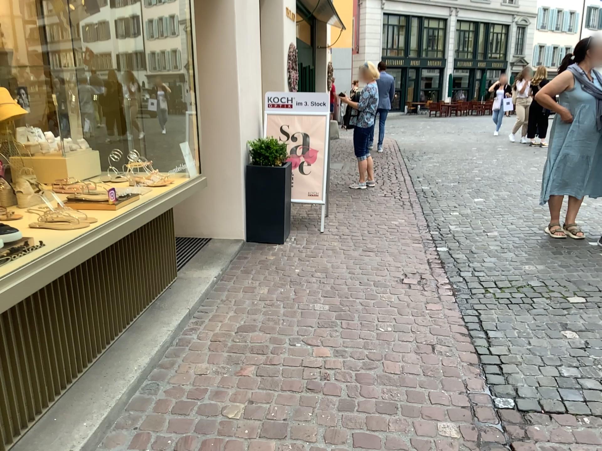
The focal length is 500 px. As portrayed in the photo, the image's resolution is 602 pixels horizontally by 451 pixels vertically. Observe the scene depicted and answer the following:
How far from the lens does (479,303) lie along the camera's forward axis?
3316 millimetres

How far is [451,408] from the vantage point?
2.25 metres

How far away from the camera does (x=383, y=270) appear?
3.90m

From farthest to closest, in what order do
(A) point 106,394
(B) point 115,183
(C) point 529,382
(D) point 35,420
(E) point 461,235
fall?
1. (E) point 461,235
2. (B) point 115,183
3. (C) point 529,382
4. (A) point 106,394
5. (D) point 35,420

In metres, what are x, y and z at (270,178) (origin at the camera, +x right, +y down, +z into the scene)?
(-0.22, -0.42, 4.38)

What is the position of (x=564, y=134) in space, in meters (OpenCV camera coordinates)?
(2.31, -0.79, 4.30)

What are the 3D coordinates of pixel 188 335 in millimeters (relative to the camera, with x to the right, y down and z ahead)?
(-619, 633, 2859)

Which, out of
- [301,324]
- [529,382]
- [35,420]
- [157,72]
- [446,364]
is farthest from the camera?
[157,72]

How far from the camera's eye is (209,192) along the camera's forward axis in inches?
174

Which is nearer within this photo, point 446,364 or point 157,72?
point 446,364

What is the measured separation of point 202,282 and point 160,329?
2.38 feet

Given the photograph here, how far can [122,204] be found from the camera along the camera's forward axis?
2.39m

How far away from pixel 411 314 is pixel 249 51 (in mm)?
2698

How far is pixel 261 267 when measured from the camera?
3.93m

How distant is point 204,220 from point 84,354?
223 centimetres

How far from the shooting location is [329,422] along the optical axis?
2145 millimetres

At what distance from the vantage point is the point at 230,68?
4070 millimetres

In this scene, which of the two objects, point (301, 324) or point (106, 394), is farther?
point (301, 324)

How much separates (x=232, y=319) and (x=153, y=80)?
2.34 metres

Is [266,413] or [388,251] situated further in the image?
[388,251]

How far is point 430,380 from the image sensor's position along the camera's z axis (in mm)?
2457

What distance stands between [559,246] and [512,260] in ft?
1.94

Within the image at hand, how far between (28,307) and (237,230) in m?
2.57
